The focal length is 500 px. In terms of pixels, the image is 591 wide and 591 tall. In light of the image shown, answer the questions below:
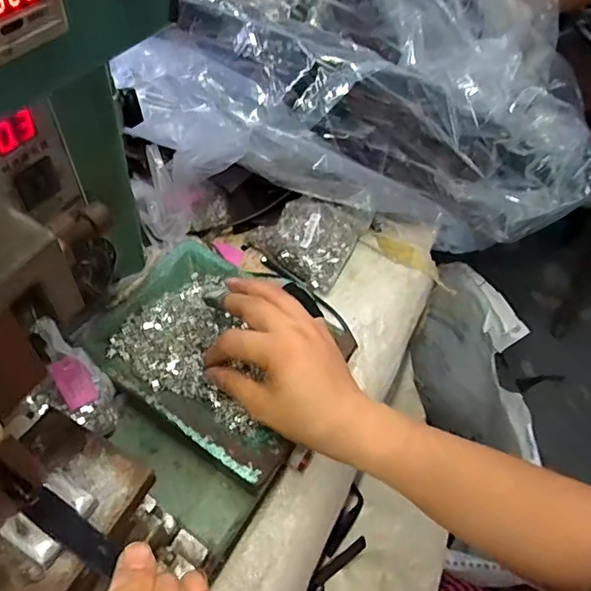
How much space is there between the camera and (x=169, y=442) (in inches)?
16.30

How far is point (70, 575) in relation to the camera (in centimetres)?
22.4

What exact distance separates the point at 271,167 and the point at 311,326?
265 millimetres

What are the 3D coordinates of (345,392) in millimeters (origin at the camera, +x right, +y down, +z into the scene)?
(35, 70, 370)

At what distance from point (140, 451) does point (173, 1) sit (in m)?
0.327

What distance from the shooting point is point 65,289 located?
18.3 cm

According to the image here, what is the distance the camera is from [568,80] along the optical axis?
2.147 m

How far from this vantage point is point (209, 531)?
381mm

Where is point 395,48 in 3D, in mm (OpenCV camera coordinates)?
(135, -336, 675)

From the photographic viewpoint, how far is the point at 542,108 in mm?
1272

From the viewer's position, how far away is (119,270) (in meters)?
0.438

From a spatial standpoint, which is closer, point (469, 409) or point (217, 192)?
point (217, 192)

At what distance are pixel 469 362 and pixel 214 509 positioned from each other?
78.3 cm

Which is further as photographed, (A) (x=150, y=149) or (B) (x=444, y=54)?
(B) (x=444, y=54)

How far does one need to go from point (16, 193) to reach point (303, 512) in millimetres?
335

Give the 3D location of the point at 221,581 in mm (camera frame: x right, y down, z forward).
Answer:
(-59, 224, 403)

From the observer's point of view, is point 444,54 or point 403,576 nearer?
point 403,576

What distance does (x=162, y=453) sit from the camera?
41.0 cm

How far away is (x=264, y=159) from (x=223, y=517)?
0.384m

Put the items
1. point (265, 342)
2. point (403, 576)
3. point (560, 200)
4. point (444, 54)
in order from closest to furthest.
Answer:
point (265, 342)
point (403, 576)
point (444, 54)
point (560, 200)

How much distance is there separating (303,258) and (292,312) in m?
0.199

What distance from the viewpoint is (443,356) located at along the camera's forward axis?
3.707 feet

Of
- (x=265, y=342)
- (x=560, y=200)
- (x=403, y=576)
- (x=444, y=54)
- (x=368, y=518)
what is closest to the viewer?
(x=265, y=342)
